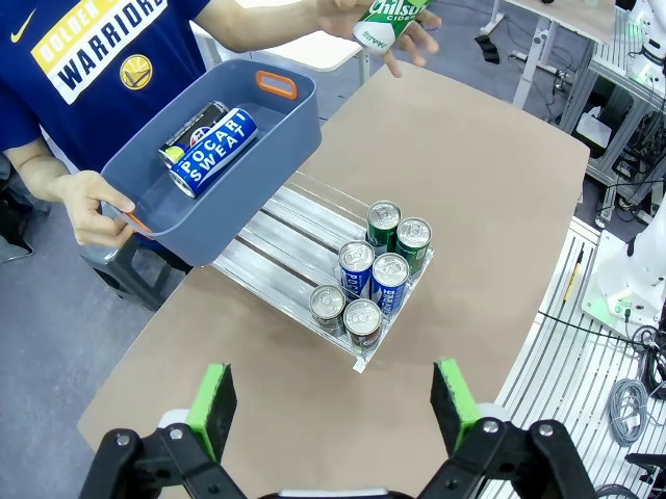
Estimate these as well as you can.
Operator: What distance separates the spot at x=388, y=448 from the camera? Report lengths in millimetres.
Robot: 532 mm.
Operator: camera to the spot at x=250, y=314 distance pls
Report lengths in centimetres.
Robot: 65.2 cm.
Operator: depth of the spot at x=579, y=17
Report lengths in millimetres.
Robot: 1053 mm.
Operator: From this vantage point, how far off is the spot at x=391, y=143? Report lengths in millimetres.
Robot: 801 mm.
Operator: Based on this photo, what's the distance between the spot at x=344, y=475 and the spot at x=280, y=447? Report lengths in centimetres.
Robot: 11.3 cm.
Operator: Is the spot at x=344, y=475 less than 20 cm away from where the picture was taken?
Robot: No.
